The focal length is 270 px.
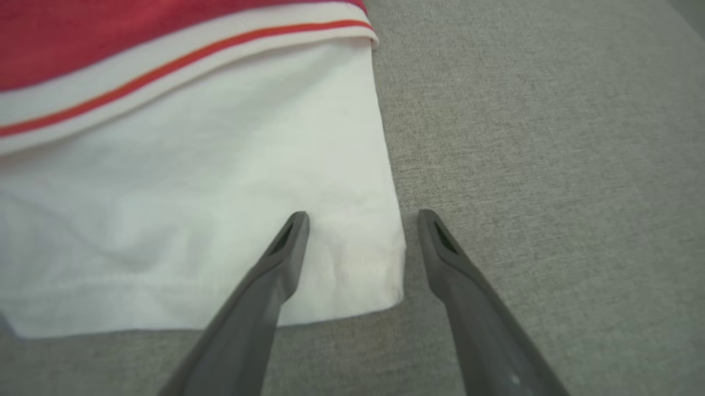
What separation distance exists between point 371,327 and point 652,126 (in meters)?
0.173

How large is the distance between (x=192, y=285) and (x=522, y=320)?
0.114 metres

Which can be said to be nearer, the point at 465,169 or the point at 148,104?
the point at 148,104

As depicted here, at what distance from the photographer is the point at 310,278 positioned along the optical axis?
0.310ft

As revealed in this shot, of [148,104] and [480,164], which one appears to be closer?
[148,104]

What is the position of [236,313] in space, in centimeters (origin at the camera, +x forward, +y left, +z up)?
(6.5, 2.8, -2.8)

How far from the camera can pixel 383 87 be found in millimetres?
128

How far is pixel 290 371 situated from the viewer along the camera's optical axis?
85 millimetres

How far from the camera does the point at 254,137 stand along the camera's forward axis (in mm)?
105

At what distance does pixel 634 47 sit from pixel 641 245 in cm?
13.4

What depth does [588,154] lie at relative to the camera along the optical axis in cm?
12.1

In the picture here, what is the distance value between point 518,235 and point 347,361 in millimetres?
79

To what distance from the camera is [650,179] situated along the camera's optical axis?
0.391ft

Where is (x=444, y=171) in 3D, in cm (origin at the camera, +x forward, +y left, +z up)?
(11.3, -3.9, 1.0)

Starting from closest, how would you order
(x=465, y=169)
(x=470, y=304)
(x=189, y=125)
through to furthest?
(x=470, y=304) → (x=189, y=125) → (x=465, y=169)

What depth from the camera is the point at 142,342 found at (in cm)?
8.5

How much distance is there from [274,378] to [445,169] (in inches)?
3.85

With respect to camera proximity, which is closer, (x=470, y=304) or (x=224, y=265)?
(x=470, y=304)

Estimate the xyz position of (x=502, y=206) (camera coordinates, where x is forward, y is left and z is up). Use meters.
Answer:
(0.109, -0.061, -0.004)

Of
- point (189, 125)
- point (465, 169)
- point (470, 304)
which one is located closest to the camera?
point (470, 304)

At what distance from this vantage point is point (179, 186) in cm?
9.3

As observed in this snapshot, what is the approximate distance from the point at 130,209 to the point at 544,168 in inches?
6.32

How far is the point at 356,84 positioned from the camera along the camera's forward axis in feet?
0.401
